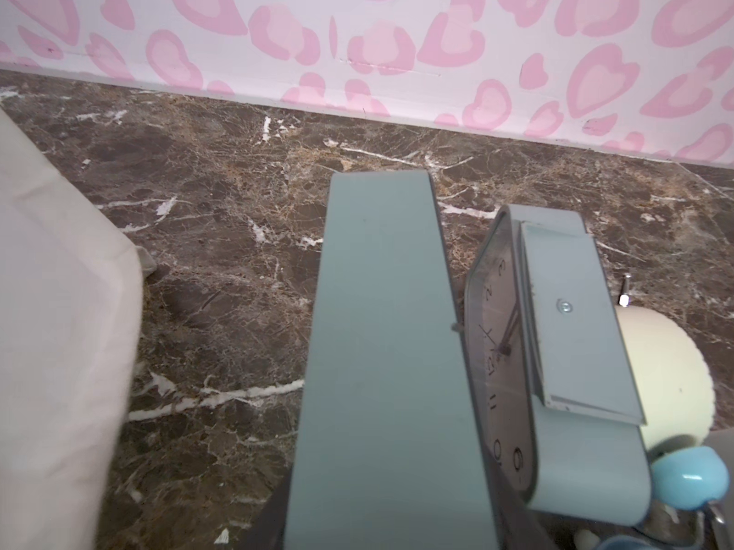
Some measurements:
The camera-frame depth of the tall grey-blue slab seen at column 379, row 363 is 81 mm.
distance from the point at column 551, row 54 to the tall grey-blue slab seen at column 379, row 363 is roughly 401 mm
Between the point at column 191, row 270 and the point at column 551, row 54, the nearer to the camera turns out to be the point at column 191, row 270.
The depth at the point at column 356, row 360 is 82 mm.
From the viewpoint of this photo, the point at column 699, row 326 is 245 mm away.
